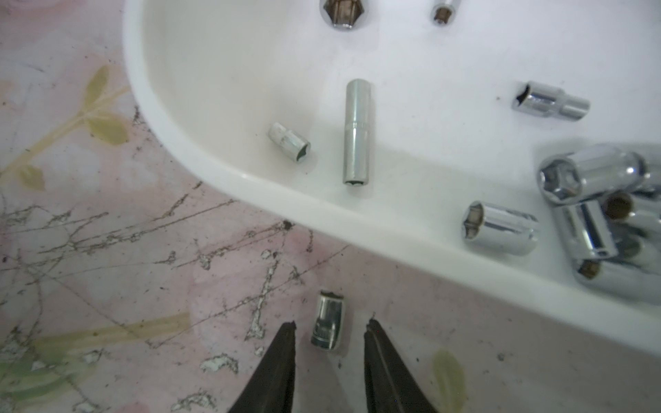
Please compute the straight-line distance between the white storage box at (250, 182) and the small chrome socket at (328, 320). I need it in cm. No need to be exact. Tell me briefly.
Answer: That's roughly 7cm.
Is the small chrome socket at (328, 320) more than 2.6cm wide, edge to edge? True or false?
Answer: false
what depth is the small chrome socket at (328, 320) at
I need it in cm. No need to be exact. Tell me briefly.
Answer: The small chrome socket at (328, 320) sits about 10cm away.
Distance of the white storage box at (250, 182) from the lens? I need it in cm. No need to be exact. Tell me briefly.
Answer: The white storage box at (250, 182) sits about 5cm away.
